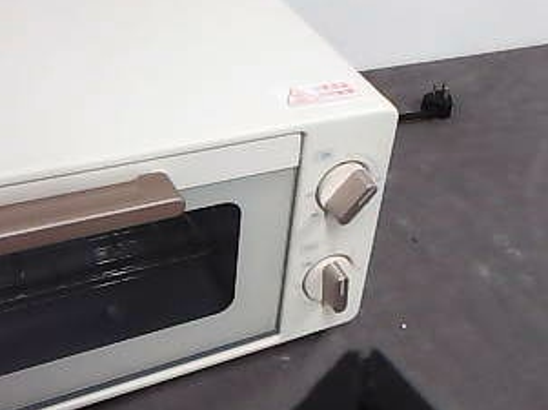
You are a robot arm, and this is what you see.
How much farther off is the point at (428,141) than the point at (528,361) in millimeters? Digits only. 237
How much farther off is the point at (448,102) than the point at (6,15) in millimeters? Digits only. 368
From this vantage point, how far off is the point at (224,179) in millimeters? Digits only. 455
